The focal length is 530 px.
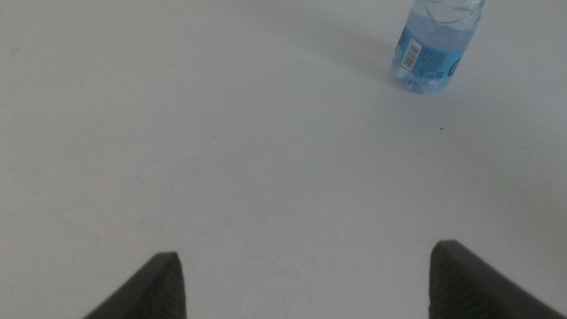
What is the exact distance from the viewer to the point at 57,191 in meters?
0.40

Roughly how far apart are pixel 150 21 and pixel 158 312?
49.6cm

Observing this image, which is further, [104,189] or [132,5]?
[132,5]

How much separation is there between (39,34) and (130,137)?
0.16m

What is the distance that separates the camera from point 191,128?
0.46 m

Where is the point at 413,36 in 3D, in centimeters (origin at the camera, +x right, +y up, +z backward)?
(12.5, 11.8, -50.0)

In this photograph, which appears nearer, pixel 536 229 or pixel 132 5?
pixel 536 229

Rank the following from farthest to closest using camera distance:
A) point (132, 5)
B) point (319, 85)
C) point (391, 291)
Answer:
point (132, 5)
point (319, 85)
point (391, 291)

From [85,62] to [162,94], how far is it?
0.08m

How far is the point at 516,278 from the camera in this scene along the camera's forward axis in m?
0.41

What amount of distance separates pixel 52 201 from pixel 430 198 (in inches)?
11.74

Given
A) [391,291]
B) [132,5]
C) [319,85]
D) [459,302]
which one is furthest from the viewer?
[132,5]

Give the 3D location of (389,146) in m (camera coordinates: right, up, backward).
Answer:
(0.097, 0.012, -0.481)

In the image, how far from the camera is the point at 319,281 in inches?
15.00

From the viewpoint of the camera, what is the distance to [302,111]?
0.49 m

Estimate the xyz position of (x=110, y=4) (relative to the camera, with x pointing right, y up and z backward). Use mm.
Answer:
(-181, 163, -557)

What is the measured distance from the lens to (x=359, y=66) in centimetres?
55.0

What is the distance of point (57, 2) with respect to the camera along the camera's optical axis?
1.794 feet

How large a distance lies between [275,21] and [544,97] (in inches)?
12.00

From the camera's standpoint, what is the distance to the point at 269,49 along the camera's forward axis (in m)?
0.55

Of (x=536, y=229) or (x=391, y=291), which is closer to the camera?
(x=391, y=291)

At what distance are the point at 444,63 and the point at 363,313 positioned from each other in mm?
265

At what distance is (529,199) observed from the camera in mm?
463
